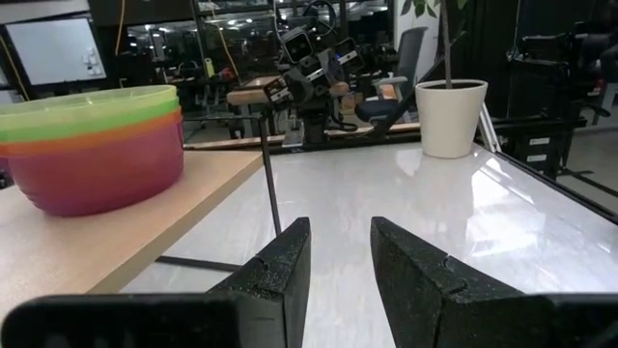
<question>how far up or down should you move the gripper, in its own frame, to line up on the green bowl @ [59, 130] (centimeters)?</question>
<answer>Up: 2.0 centimeters</answer>
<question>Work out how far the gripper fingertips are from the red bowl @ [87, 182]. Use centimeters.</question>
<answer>Around 17.3 centimeters</answer>
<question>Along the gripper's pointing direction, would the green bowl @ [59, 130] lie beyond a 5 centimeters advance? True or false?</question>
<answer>True</answer>
